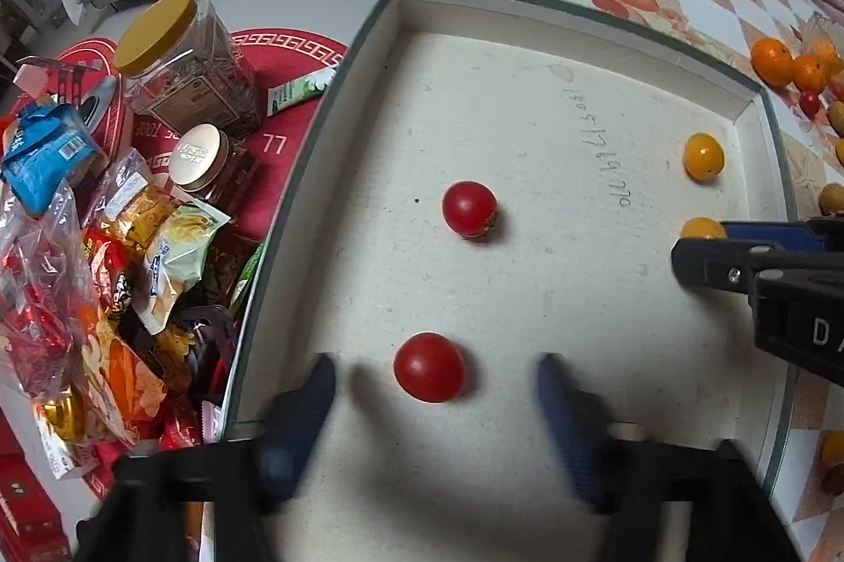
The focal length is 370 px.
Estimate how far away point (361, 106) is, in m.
0.15
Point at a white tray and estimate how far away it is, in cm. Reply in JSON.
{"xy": [427, 516], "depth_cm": 11.8}
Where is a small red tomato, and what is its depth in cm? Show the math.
Pixel: (427, 365)
Endpoints: (404, 343), (456, 395)
Size in the image = √((456 − 404)² + (395 − 343)²) = 74 px
Real size ≈ 2.4 cm
Distance from the camera = focal length × real size ÷ size in the image = 370 × 2.4 ÷ 74 = 12.0 cm
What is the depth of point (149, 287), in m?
0.27
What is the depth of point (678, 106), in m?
0.16
